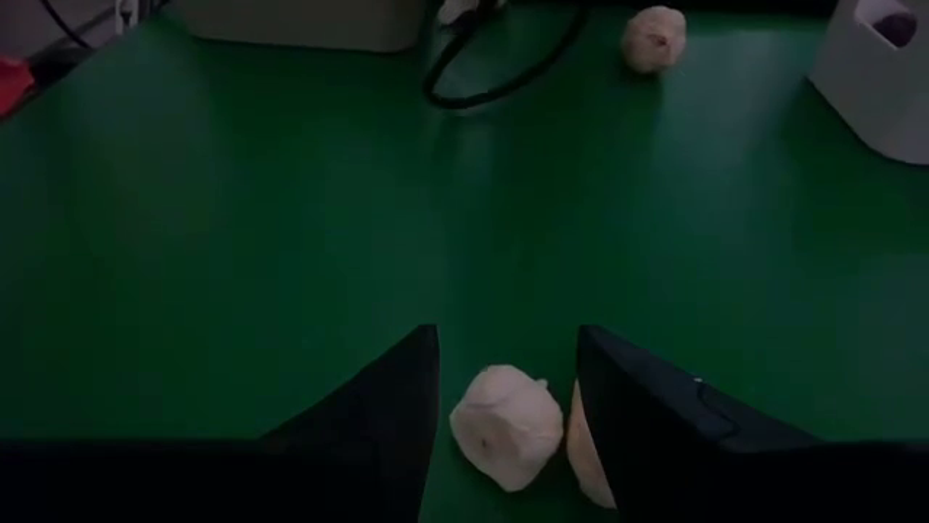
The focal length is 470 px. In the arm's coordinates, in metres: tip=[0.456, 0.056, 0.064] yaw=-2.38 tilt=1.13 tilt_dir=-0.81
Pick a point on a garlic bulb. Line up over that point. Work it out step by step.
Garlic bulb: at (505, 426)
Going straight down, the gripper lands at: (505, 425)
Offset right in the image ≈ 0.000 m
Offset up in the image ≈ 0.000 m
Image right, in the arm's axes = (cos(yaw), sin(yaw)) = (cos(-2.38), sin(-2.38)) = (-0.724, -0.690)
Image up, in the arm's axes = (-sin(yaw), cos(yaw)) = (0.690, -0.724)
Move = offset right × image right + offset up × image up = 0.000 × (-0.724, -0.690) + 0.000 × (0.690, -0.724) = (0.000, 0.000) m
Target = tip + move = (0.456, 0.056) + (0.000, 0.000) = (0.456, 0.056) m
Distance to move = √(0.000² + 0.000²) = 0.000 m
Lined up to begin with (within 0.02 m)? 0.000 < 0.02, so yes
